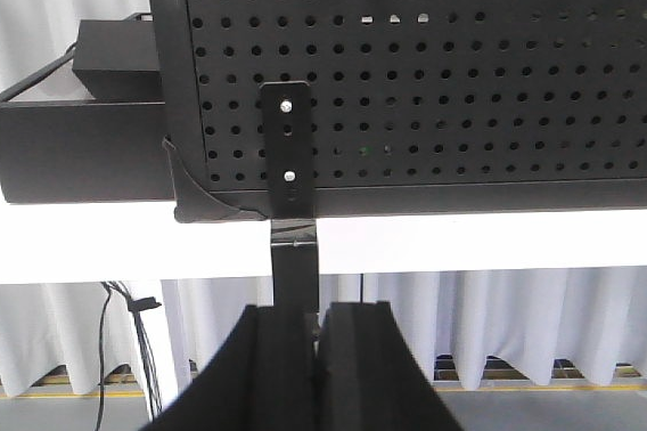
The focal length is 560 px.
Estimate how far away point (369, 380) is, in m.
0.088
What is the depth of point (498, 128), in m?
0.350
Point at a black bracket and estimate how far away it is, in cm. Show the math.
Location: (285, 100)
Endpoints: (270, 199), (313, 197)
Apparent size = √((313 − 270)² + (199 − 197)²) = 43 px
Physical size ≈ 2.8 cm
Depth = focal length × physical size ÷ apparent size = 560 × 2.8 ÷ 43 = 36.5 cm
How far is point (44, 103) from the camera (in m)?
0.376
